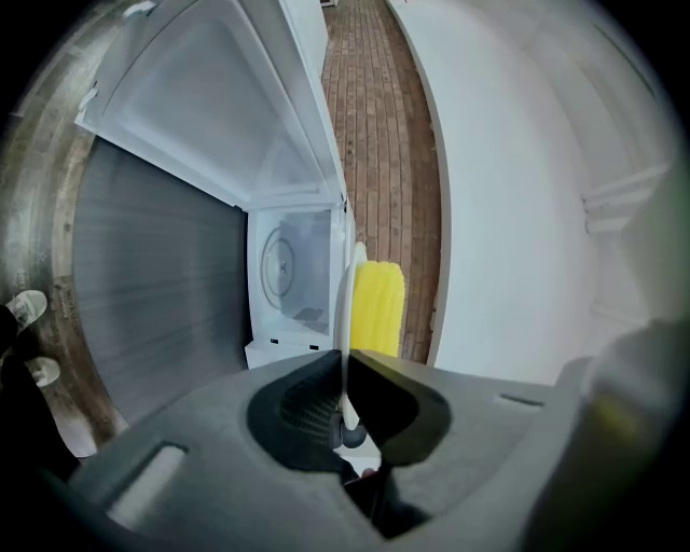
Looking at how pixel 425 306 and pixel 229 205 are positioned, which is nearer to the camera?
pixel 229 205

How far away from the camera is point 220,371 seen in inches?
10.67

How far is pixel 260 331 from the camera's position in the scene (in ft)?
1.191

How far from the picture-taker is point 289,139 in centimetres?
14.4

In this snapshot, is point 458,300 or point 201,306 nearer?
point 201,306

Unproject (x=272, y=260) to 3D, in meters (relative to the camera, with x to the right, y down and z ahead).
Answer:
(-0.187, -0.035, 0.397)

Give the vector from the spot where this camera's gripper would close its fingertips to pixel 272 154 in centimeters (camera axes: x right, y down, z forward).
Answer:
(-9.9, -20.4, 5.7)

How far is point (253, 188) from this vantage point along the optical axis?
0.245 meters

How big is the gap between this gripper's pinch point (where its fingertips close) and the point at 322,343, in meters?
0.262

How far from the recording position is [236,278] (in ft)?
1.109

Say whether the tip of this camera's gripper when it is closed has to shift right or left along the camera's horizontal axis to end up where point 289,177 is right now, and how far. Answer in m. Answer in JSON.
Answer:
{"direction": "left", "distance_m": 0.093}

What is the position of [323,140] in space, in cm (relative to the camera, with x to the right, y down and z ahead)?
(-2.3, -14.6, 14.7)

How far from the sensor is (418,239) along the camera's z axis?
0.745 metres

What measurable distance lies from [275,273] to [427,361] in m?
0.852

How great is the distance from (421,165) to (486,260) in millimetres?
571

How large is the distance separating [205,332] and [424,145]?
1.163 m

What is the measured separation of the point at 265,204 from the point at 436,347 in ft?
2.855

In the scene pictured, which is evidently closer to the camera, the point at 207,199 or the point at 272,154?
the point at 272,154

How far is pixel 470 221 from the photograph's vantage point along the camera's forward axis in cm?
59.1

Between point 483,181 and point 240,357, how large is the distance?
113.3 centimetres

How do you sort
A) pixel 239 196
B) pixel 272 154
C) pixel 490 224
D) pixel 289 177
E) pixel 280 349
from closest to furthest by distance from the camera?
1. pixel 272 154
2. pixel 289 177
3. pixel 239 196
4. pixel 280 349
5. pixel 490 224

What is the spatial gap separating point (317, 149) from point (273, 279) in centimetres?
32.6

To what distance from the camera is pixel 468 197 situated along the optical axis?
0.581 m

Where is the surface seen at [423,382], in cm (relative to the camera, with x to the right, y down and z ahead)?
(3.6, 5.0, 6.2)

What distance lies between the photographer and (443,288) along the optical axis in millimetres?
671

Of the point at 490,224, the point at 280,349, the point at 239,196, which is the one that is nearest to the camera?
the point at 239,196

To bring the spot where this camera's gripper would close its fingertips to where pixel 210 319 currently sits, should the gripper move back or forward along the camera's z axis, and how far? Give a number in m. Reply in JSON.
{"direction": "forward", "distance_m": 0.153}
